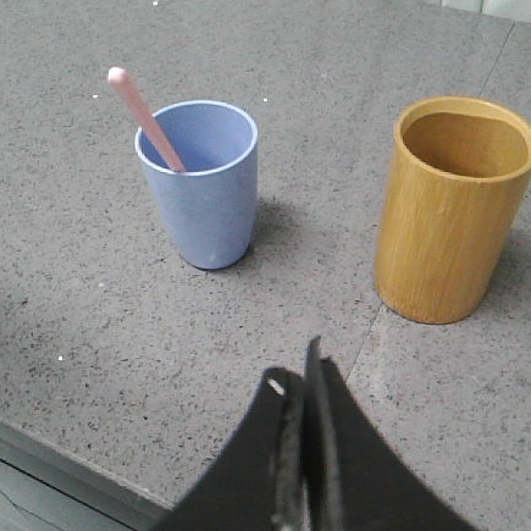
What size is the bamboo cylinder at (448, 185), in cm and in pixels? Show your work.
Physical size ≈ 14.9 cm
Edge pixels: (398, 312), (483, 100)
Apparent size = √((483 − 398)² + (312 − 100)²) = 228 px
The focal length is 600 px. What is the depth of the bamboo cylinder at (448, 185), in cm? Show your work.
Depth = focal length × physical size / apparent size = 600 × 14.9 / 228 = 39.2 cm
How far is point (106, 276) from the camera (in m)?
0.448
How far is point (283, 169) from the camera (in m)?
0.530
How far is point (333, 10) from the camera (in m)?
0.729
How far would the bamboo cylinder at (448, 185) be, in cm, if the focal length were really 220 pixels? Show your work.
Depth = focal length × physical size / apparent size = 220 × 14.9 / 228 = 14.4 cm
